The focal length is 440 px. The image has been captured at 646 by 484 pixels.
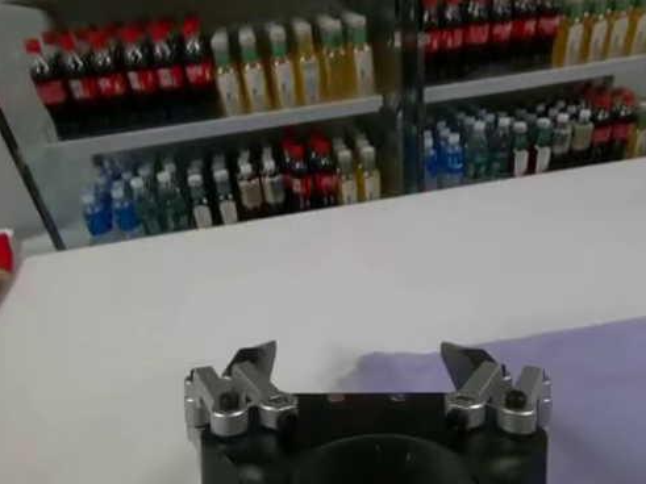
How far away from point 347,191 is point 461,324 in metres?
1.034

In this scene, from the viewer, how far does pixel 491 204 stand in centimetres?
42.9

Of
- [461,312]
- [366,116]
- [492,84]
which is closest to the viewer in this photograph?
[461,312]

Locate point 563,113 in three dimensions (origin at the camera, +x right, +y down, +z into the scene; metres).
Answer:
(0.754, -0.400, 1.340)

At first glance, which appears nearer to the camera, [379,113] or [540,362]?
[540,362]

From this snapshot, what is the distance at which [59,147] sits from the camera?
1106mm

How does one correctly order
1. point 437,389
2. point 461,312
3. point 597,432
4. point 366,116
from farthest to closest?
point 366,116, point 461,312, point 437,389, point 597,432

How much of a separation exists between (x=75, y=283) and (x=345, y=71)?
979mm

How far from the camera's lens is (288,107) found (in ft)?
3.873

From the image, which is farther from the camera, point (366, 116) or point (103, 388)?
point (366, 116)

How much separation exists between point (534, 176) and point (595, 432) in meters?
0.317

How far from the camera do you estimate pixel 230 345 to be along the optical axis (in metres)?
0.300

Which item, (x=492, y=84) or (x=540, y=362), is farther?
(x=492, y=84)

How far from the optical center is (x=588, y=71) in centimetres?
124.8

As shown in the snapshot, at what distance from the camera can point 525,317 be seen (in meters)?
0.293

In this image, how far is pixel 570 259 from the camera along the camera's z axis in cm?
34.2

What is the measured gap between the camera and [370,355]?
0.279 meters

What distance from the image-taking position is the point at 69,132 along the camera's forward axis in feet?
3.686

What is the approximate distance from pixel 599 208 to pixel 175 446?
1.331 feet

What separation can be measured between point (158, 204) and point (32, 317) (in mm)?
921

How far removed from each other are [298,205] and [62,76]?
0.676 m

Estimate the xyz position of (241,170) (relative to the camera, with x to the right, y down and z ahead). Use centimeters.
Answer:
(-23.1, -20.3, 124.2)

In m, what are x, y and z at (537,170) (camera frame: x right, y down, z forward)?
(0.689, -0.229, 1.376)
